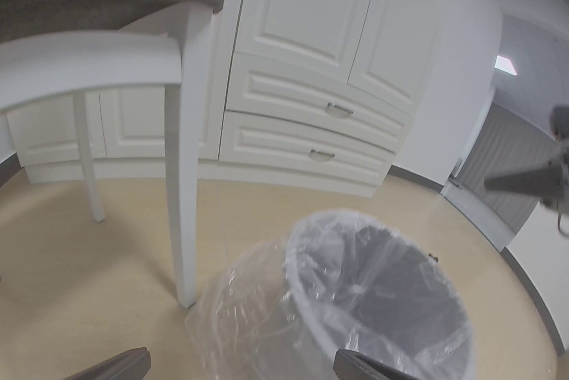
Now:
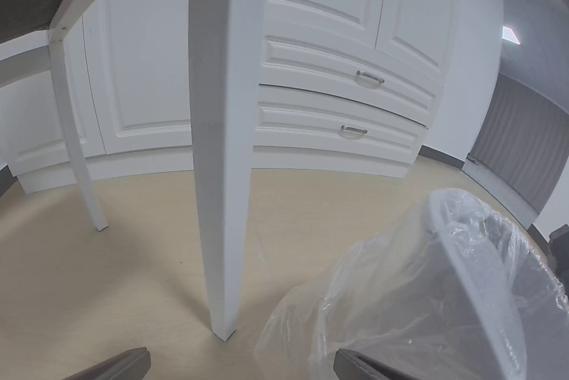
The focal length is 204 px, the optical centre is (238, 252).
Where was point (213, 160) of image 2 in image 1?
[174, 189]
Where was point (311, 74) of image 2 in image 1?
[285, 105]
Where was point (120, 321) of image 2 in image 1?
[110, 290]
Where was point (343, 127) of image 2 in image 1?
[313, 150]
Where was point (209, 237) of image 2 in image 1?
[173, 228]
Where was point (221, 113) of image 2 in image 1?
[176, 169]
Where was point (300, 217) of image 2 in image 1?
[261, 225]
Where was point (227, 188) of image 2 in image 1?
[180, 203]
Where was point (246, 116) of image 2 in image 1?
[189, 170]
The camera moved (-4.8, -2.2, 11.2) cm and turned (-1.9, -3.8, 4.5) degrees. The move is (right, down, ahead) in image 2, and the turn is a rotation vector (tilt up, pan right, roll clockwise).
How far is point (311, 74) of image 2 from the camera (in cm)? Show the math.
Same point in image 1: (285, 105)
Lens distortion: too large to triangulate
Estimated depth ~ 43.7 cm
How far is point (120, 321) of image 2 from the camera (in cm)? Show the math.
Same point in image 1: (110, 290)
Lens distortion: too large to triangulate
Estimated depth ~ 27.7 cm
